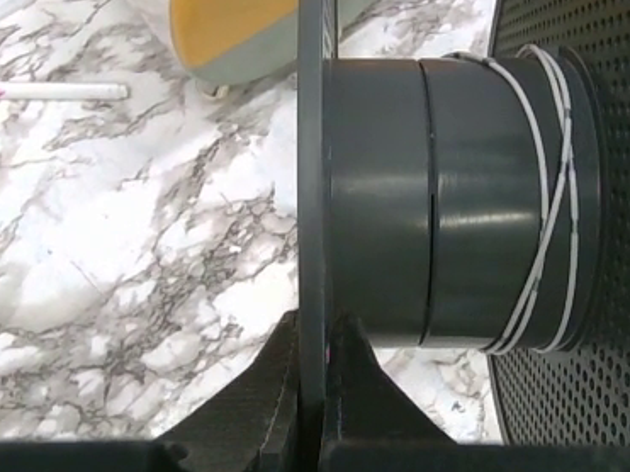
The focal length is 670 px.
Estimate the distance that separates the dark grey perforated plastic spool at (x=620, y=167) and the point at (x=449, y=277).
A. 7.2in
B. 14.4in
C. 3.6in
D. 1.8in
D.
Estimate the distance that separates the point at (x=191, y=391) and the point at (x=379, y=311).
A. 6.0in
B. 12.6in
B.
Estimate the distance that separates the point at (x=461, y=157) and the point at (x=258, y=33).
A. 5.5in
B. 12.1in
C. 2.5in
B.
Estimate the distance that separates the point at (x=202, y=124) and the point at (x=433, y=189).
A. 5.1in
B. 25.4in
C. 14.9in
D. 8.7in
C.
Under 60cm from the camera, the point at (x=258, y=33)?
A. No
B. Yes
B.
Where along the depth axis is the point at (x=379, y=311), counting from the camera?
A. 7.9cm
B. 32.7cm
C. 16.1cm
C.
